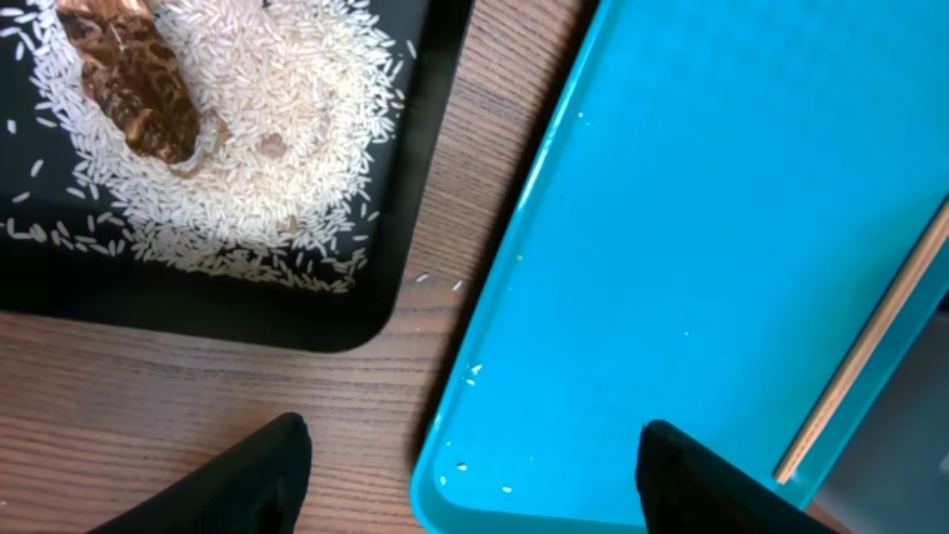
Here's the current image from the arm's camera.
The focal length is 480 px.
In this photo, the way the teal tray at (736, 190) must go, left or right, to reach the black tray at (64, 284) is left.
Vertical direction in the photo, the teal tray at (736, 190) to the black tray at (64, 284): down.
